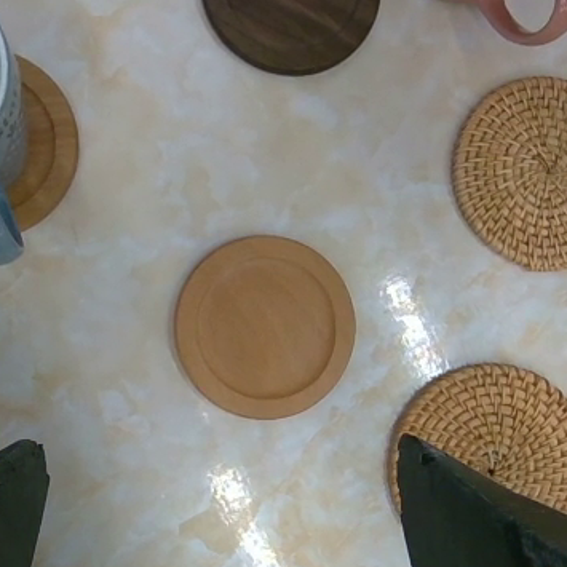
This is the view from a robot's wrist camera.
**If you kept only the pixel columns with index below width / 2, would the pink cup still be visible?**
no

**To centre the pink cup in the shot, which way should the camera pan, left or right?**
right

